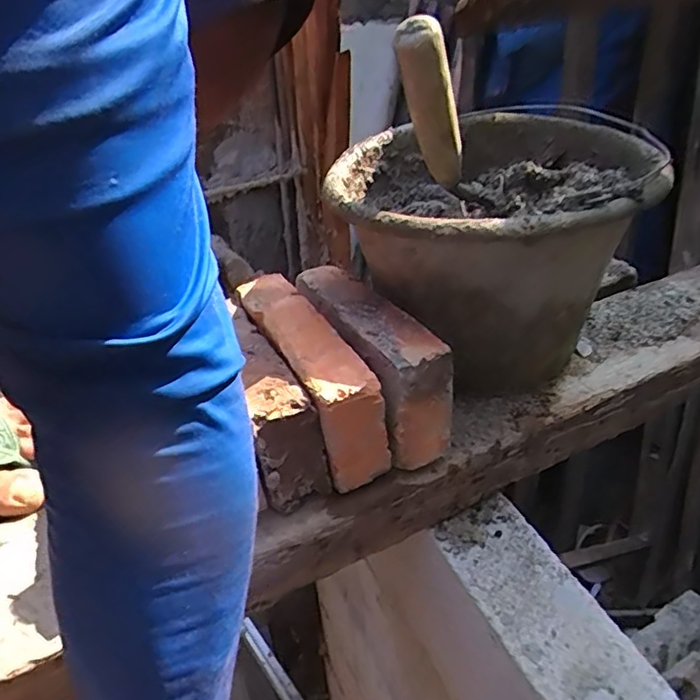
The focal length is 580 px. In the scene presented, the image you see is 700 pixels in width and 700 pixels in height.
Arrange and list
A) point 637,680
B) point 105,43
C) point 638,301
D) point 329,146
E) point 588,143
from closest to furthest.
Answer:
point 105,43
point 637,680
point 588,143
point 638,301
point 329,146

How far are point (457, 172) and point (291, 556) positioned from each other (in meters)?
0.301

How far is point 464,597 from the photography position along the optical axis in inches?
16.19

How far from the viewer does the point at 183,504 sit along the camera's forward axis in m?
0.211

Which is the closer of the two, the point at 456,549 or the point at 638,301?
the point at 456,549

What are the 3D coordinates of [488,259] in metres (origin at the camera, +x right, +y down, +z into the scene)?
(0.088, -0.058, 0.369)

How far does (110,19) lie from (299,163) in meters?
0.574

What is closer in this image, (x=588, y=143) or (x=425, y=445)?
(x=425, y=445)

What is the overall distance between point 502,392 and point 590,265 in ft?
0.420

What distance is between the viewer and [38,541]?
0.385 m

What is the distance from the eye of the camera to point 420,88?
36.5 cm

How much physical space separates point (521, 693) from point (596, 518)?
2337 mm

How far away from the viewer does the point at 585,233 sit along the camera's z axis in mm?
356

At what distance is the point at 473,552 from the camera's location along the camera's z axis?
1.414ft

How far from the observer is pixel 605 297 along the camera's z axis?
597mm

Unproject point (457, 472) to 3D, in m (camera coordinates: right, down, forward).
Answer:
(0.079, 0.090, 0.423)

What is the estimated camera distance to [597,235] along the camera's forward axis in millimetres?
360

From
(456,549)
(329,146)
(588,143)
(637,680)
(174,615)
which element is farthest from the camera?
(329,146)

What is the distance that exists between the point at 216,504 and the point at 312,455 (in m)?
0.159

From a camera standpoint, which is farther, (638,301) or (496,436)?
(638,301)

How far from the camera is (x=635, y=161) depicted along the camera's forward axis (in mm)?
439

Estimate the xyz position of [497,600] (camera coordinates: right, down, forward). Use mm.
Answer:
(102, 173, 398)

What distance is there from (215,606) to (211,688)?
37mm
